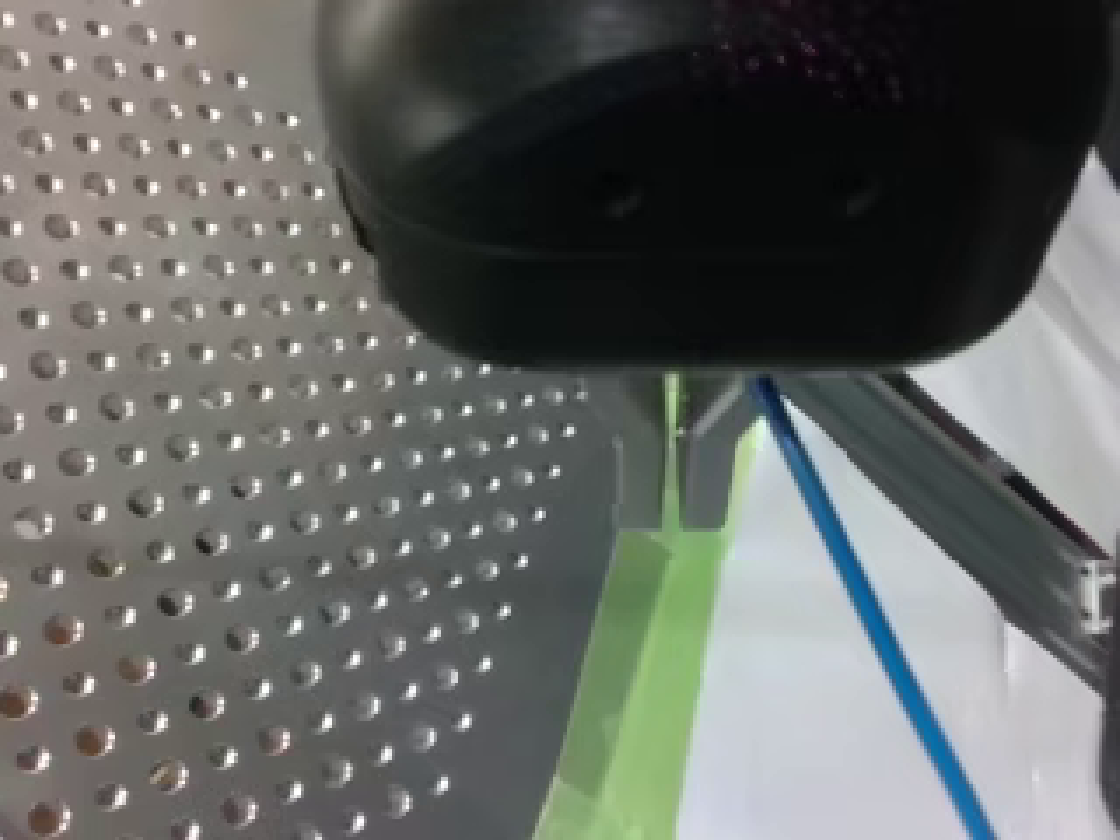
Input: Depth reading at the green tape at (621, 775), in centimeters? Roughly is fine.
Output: 35 cm
